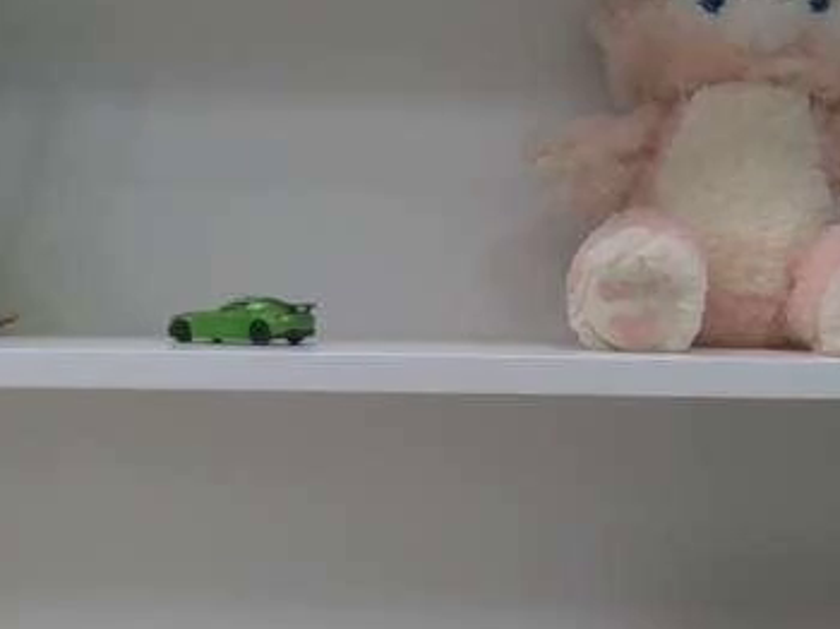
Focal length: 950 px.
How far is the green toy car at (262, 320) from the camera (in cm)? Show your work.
Actual span ≈ 8.1 cm
Edge pixels: (169, 320), (315, 320)
Span in the image = 315 − 169 = 146 px
Depth = focal length × actual span ÷ span in the image = 950 × 8.1 ÷ 146 = 52.7 cm
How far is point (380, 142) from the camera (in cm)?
64.6
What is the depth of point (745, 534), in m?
0.693
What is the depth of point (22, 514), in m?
0.695
